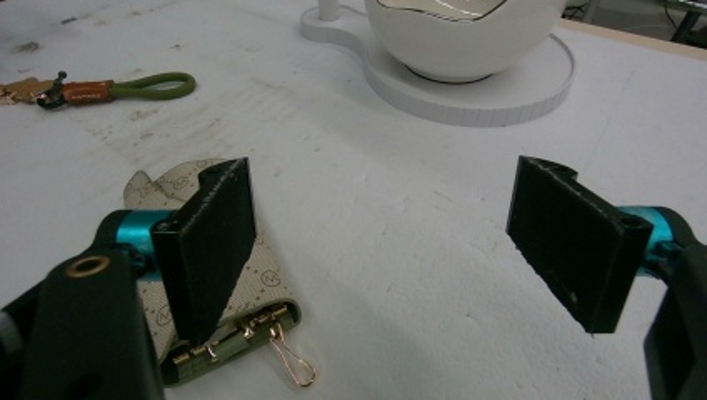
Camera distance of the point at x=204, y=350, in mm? 147 millimetres
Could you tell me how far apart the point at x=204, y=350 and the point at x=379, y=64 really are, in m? 0.237 metres
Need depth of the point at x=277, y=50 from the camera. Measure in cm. 33.8 centimetres
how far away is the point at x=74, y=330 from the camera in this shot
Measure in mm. 53 millimetres
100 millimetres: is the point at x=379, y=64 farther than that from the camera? yes
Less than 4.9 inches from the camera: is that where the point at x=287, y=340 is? no
